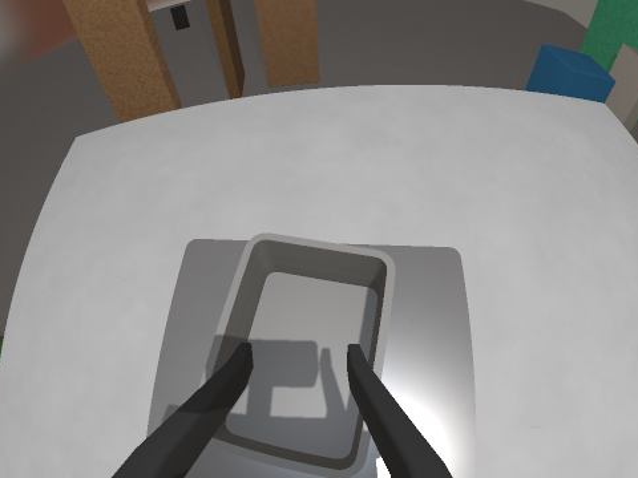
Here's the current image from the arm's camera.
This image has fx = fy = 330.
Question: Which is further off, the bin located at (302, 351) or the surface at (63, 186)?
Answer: surface at (63, 186)

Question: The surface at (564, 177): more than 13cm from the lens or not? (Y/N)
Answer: Y

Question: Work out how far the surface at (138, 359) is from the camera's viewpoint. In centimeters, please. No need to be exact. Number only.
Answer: 23

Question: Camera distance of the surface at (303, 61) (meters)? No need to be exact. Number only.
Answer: 1.70

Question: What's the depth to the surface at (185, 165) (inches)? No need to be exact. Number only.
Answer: 13

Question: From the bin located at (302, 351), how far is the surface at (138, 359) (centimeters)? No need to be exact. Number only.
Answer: 14

